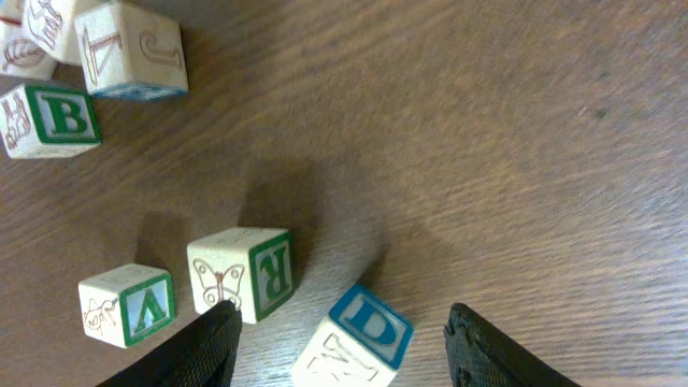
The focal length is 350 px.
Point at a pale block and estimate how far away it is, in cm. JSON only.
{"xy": [125, 295], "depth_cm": 16.6}
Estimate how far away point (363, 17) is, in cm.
13.1
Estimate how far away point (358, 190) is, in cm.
14.1
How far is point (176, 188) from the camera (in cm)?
18.2
